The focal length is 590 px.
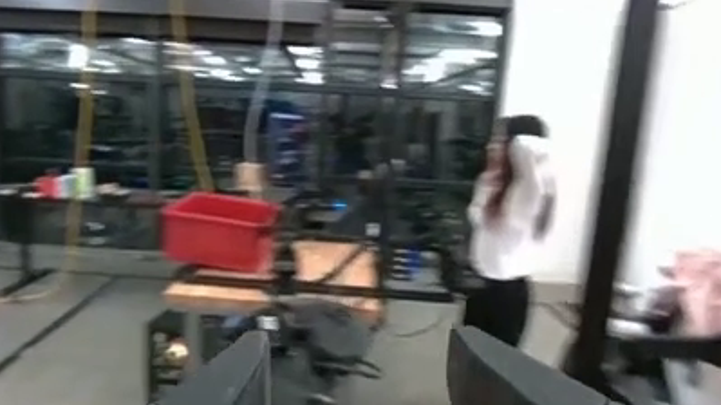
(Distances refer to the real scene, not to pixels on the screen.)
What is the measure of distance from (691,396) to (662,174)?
9.984 feet

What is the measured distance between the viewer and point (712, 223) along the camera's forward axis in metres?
5.082

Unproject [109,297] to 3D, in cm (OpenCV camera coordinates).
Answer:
(-204.9, 77.1, 455.5)

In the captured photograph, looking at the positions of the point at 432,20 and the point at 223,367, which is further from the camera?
the point at 432,20

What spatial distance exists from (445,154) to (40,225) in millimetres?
3818

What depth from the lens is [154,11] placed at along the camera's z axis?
520.7cm

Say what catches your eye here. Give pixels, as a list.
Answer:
- person (510, 223)

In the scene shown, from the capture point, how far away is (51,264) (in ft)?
16.951

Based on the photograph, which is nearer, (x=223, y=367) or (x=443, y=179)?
(x=223, y=367)

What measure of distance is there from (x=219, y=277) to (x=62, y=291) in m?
3.030

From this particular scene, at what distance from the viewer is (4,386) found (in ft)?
9.873

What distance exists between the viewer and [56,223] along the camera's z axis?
5.188 metres

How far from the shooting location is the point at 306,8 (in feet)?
17.461

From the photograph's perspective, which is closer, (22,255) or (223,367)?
(223,367)

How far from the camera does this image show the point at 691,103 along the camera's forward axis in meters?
5.008

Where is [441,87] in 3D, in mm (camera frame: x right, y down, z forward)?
(726, -1036, 5561)

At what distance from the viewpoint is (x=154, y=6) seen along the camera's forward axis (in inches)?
204.79

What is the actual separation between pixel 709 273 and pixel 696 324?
0.645 feet
